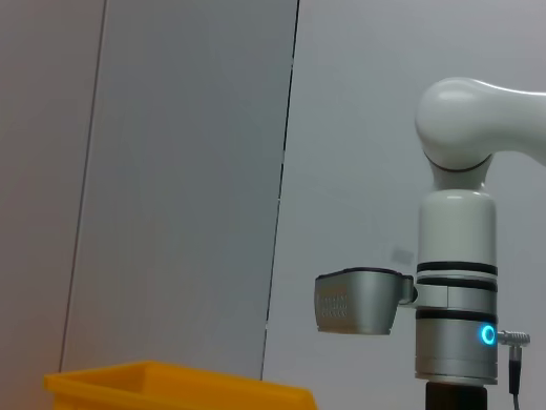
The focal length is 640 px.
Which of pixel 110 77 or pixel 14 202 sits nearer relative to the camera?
pixel 14 202

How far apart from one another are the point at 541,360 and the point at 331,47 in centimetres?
53.2

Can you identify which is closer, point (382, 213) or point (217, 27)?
point (217, 27)

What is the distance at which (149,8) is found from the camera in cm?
70.5

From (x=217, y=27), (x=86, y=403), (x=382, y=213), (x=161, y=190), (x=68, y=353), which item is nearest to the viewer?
(x=86, y=403)

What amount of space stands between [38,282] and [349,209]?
482 millimetres

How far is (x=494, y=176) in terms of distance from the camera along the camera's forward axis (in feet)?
2.827

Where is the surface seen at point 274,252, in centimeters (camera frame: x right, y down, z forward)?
(0.2, 7.3, 96.9)

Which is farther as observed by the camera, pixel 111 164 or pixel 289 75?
pixel 289 75

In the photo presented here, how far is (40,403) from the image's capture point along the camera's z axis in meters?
0.585

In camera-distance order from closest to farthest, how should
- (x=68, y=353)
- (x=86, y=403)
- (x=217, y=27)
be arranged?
(x=86, y=403) < (x=68, y=353) < (x=217, y=27)

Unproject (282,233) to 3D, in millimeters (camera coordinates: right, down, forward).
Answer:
(15, 44, 968)

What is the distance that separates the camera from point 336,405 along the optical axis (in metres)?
0.902

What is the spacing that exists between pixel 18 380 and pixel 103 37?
33.3 cm

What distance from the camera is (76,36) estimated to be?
0.614 meters

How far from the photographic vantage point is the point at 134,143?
0.688m

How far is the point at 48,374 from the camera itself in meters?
0.535

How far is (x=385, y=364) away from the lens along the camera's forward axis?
2.896ft

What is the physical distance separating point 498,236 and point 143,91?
0.493 metres

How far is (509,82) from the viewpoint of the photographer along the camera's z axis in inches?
34.26

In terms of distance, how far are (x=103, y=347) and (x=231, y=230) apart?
0.261 m

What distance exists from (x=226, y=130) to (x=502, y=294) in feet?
1.386

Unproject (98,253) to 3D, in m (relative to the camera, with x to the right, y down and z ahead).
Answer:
(-0.174, 0.049, 0.644)
